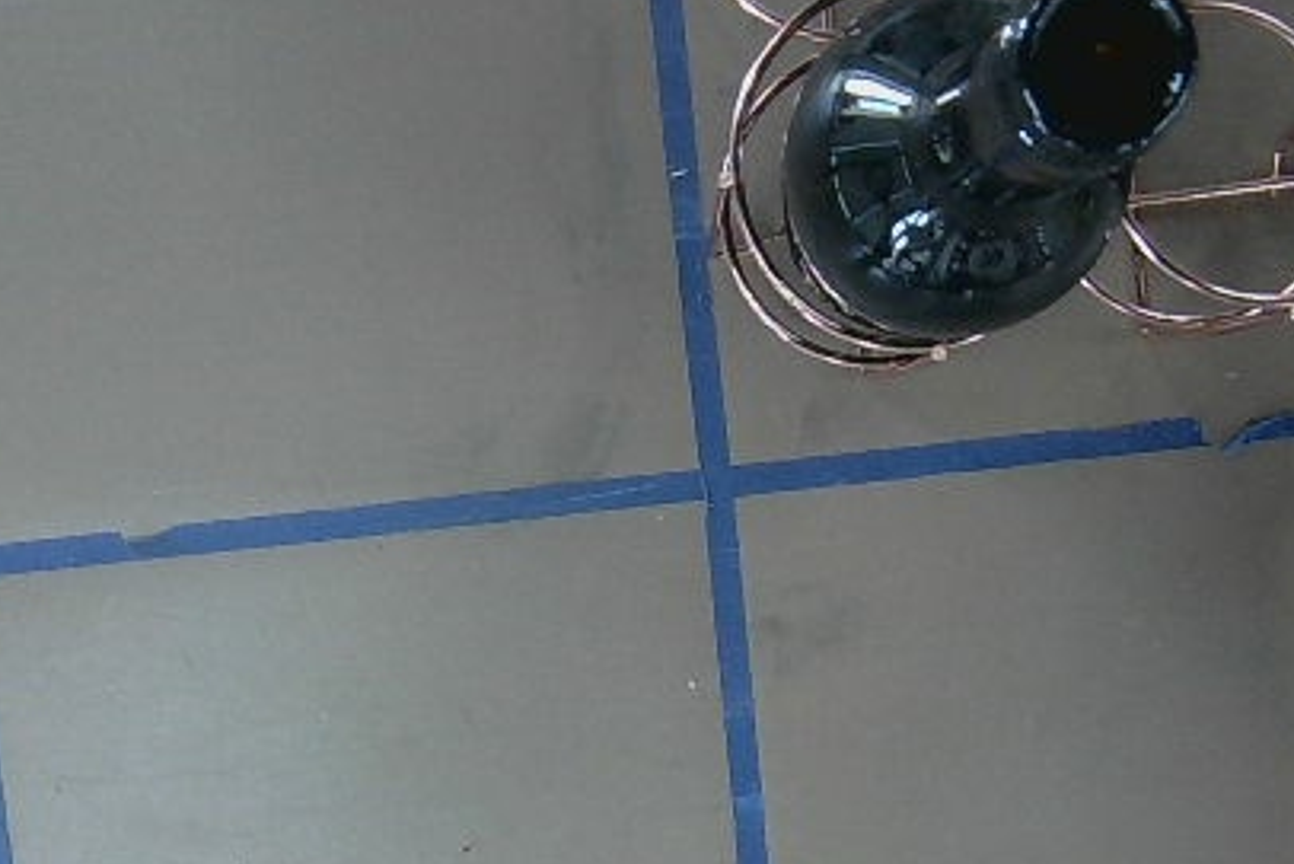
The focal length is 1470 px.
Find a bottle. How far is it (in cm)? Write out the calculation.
Location: (970, 221)
Edges: (828, 48), (1119, 214)
Size in the image = √((1119 − 828)² + (214 − 48)²) = 335 px
Real size ≈ 6.9 cm
Depth = focal length × real size ÷ size in the image = 1470 × 6.9 ÷ 335 = 30.3 cm
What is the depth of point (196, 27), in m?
0.450
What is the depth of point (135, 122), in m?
0.453
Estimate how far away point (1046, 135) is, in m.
0.214
